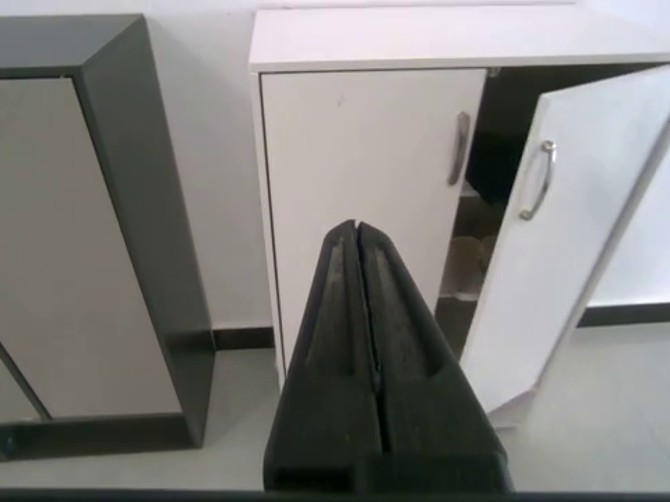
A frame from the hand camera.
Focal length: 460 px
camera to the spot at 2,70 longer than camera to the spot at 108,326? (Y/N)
N
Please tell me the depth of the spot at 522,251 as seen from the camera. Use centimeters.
58 cm
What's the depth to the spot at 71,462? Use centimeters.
89 cm
